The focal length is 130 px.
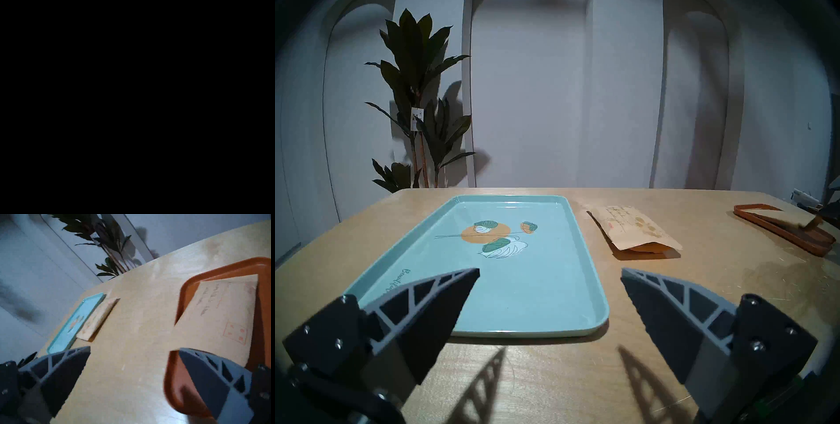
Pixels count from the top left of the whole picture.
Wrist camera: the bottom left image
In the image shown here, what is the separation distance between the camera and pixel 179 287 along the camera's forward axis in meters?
0.291

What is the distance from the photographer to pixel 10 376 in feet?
0.153

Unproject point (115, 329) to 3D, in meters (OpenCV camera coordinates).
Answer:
(-0.053, 0.029, 0.352)

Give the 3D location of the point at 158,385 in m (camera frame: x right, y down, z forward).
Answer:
(0.033, 0.095, 0.187)

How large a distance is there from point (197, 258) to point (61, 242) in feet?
8.301

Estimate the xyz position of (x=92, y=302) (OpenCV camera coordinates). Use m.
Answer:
(-0.208, -0.079, 0.626)

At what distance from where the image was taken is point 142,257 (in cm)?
153.2

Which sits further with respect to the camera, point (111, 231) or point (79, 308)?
point (111, 231)

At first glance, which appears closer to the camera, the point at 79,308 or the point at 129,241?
the point at 79,308

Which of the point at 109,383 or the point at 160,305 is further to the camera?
the point at 160,305

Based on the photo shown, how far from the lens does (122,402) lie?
206mm

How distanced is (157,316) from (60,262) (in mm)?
2667

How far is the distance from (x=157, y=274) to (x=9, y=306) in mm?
2547

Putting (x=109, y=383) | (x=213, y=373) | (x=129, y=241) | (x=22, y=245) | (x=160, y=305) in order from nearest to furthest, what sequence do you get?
(x=213, y=373), (x=109, y=383), (x=160, y=305), (x=129, y=241), (x=22, y=245)

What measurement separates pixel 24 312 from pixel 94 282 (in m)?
1.342

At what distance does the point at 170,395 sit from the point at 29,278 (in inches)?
108.80

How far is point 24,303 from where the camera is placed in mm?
1989

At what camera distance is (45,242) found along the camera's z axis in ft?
6.391

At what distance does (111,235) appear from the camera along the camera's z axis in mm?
1321

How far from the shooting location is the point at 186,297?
0.254 meters

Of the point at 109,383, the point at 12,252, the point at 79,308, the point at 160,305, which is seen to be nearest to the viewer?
the point at 109,383

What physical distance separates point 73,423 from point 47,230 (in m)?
2.682

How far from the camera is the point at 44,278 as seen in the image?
7.210 feet
